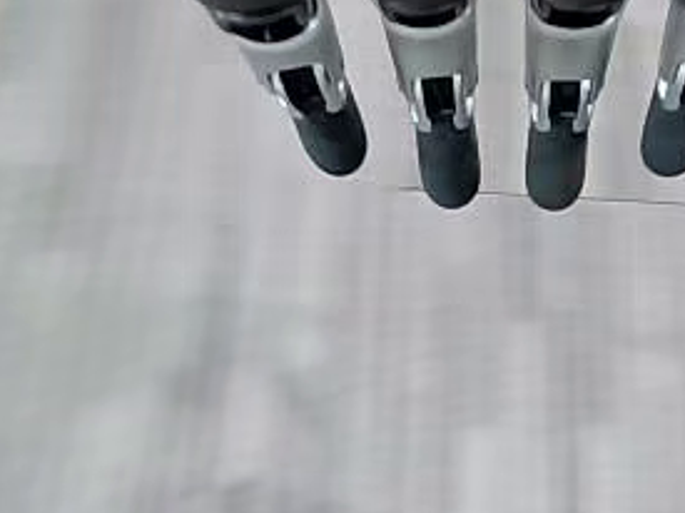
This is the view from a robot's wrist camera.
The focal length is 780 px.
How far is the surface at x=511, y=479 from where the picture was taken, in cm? Around 56.1 centimeters.
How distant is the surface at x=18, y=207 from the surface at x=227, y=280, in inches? approx 7.0 inches
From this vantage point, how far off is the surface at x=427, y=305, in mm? Somewhere near 620 millimeters.
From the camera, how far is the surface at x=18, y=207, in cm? It's 70.4 centimeters away.
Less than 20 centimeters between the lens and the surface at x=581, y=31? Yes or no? yes
